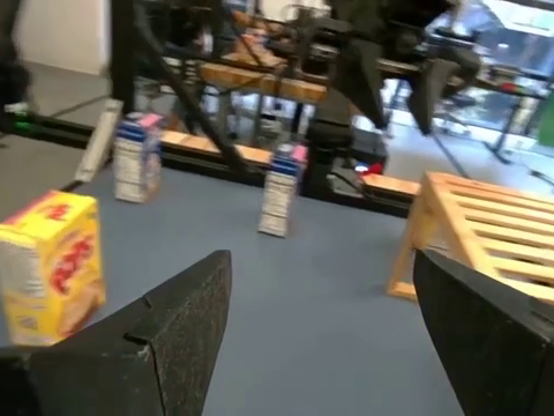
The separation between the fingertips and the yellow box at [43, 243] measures 253mm.
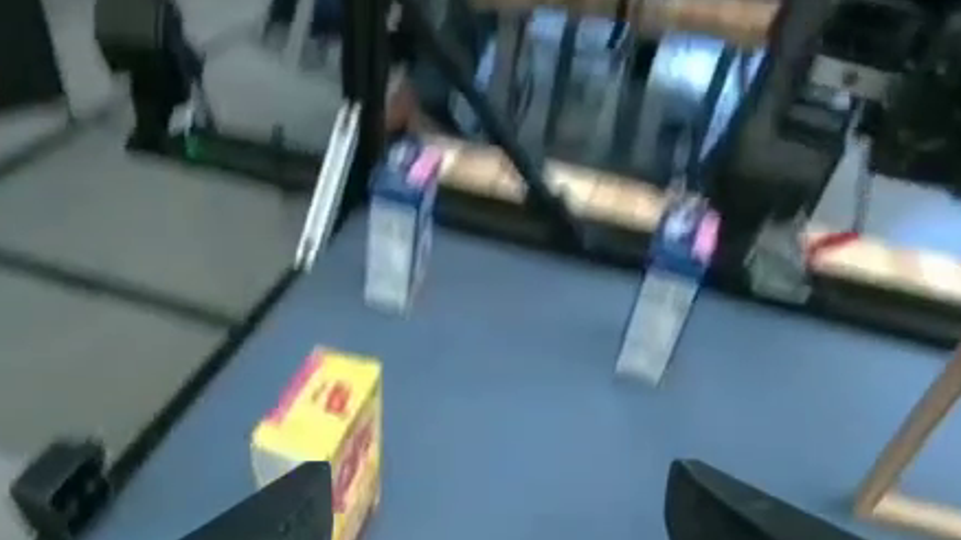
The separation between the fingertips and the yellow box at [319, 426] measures 246mm.
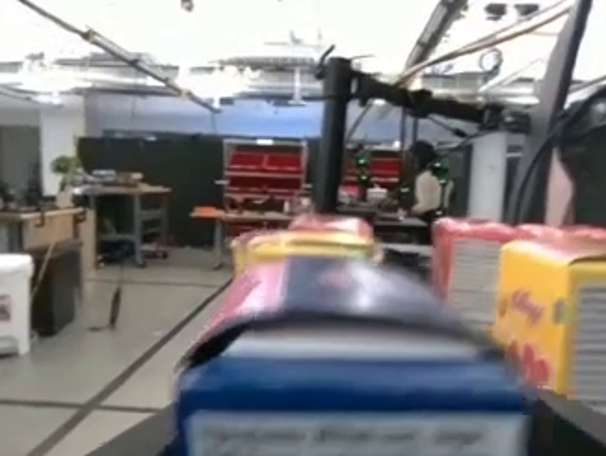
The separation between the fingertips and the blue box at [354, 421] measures 35mm.
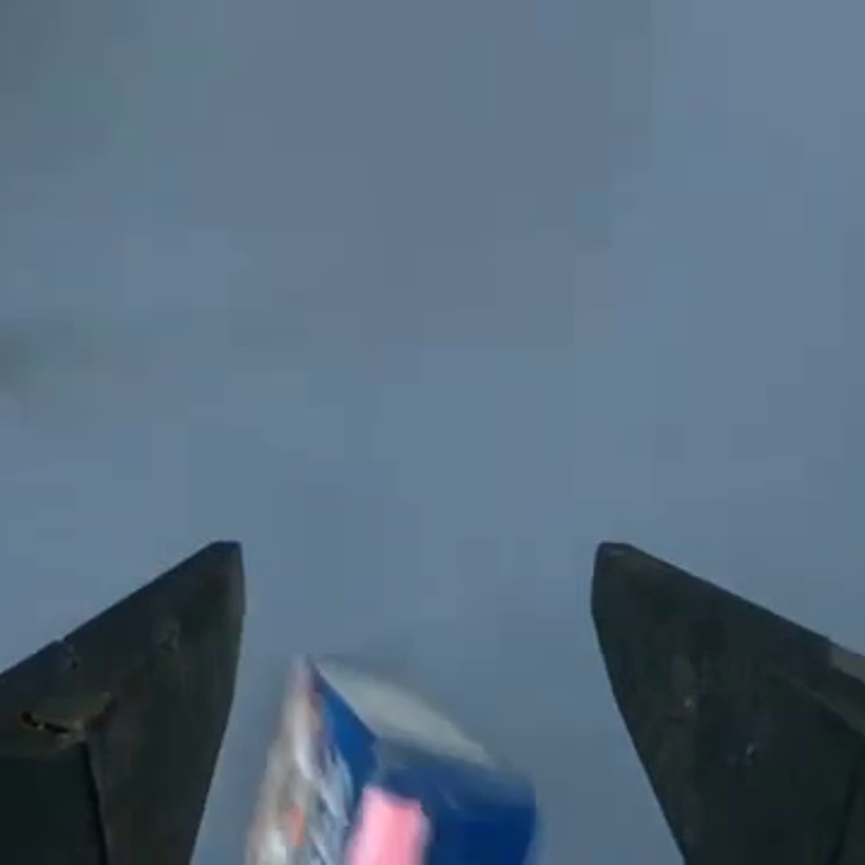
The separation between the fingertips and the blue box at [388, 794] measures 82mm.
